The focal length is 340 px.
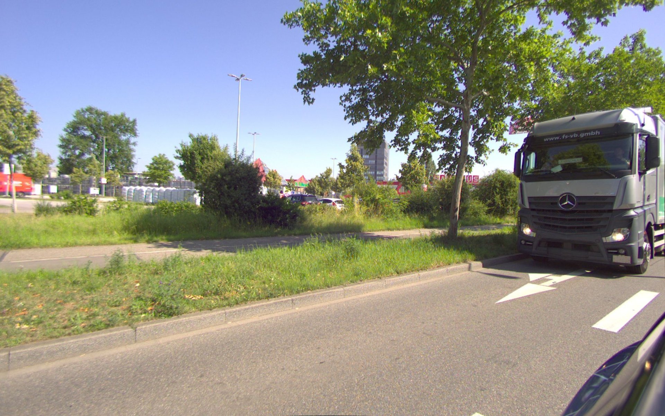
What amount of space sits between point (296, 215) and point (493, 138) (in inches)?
353

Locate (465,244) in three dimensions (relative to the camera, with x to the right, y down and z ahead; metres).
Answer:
(3.63, 1.02, 9.07)

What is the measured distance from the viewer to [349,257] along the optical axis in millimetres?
7318

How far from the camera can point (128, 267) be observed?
6621 mm

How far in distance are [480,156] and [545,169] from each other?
14.9ft

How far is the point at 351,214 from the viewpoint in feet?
57.8

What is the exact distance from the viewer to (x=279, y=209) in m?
15.3

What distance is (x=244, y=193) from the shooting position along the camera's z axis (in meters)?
14.8

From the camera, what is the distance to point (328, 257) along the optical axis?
25.0 feet

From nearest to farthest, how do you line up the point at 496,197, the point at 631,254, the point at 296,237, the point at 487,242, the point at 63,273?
the point at 63,273 → the point at 631,254 → the point at 487,242 → the point at 296,237 → the point at 496,197

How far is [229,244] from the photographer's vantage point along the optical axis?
36.3 ft

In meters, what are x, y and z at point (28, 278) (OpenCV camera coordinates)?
(-5.15, 1.23, 5.91)

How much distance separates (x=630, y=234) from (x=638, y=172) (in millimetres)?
1315

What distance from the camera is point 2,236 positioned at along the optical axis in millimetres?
9383

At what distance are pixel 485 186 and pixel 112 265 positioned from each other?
27.9m

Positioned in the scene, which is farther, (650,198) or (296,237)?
(296,237)

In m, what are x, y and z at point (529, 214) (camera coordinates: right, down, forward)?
(5.14, 0.26, 8.76)

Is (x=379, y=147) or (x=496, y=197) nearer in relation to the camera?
(x=379, y=147)

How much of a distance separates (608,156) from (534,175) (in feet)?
7.51

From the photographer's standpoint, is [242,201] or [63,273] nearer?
[63,273]

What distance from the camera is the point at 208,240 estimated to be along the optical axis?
11.7 meters

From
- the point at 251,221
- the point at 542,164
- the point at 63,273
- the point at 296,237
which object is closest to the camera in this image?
the point at 63,273

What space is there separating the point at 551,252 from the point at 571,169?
1.97 metres
